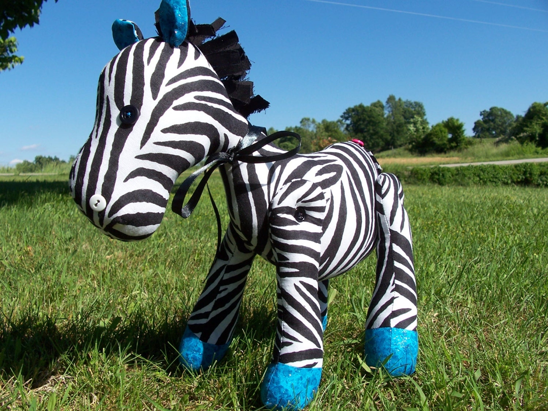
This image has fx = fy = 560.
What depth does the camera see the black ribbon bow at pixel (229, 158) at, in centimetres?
42.9 cm

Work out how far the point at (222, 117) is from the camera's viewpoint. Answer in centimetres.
41.6 cm

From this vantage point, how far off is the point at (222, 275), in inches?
19.0 in

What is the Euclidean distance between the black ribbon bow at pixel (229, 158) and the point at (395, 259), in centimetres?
18.3 cm

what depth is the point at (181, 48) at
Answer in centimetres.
40.9 cm

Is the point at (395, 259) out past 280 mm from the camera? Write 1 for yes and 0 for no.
1

